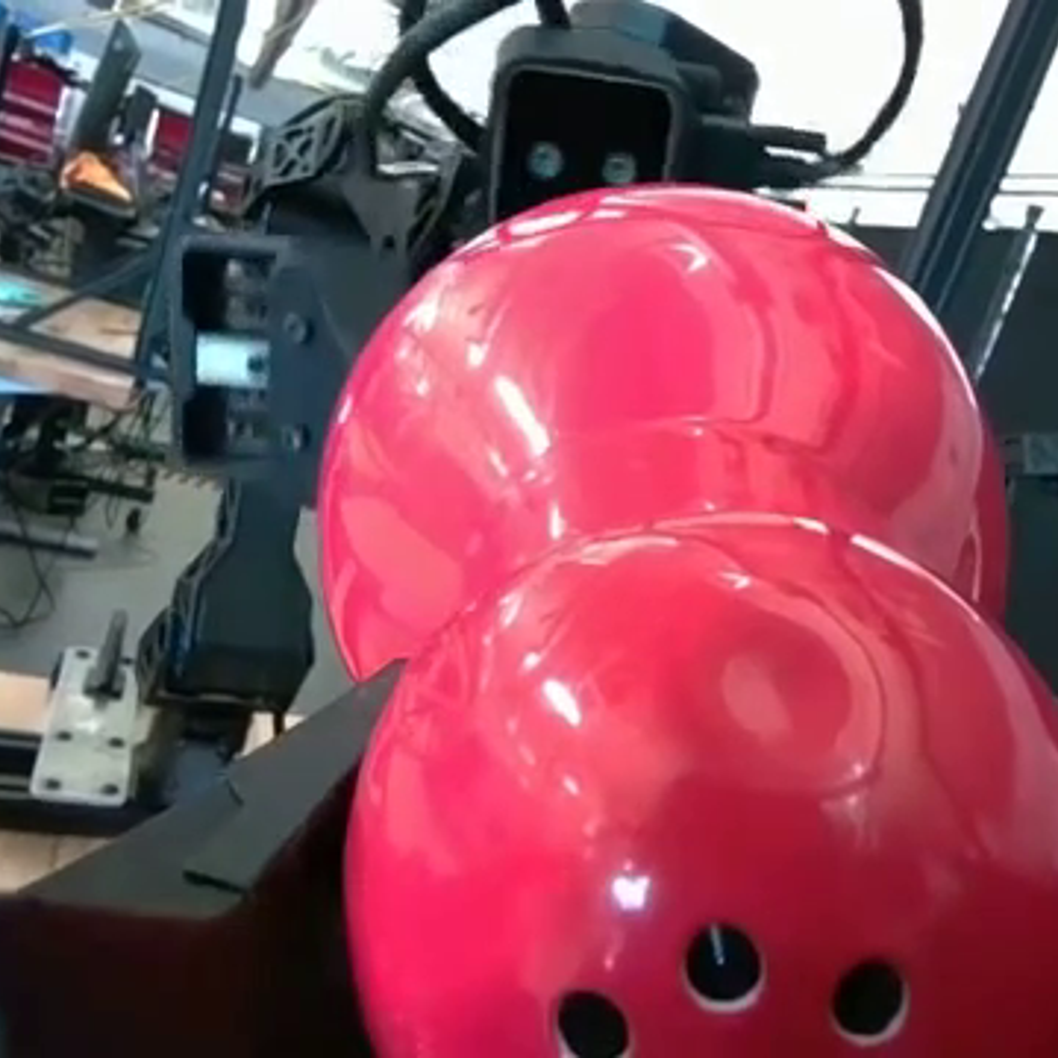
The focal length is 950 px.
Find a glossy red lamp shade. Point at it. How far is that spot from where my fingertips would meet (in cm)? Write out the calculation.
Where the fingertips would meet: at (699, 702), depth: about 11.0 cm
Glossy red lamp shade: at (659, 357), depth: about 10.0 cm
Forward = object depth - fingertip depth = 10.0 - 11.0 = -1.0 cm
Right of the fingertips: about -0.5 cm
Down from the fingertips: about -3.8 cm
Total distance = sqrt(forward^2 + right^2 + down^2) = sqrt((-1.0)^2 + (-0.5)^2 + (-3.8)^2) = 4.0 cm
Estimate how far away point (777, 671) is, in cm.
6.4
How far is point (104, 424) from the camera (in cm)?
312.6
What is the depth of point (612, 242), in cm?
10.5
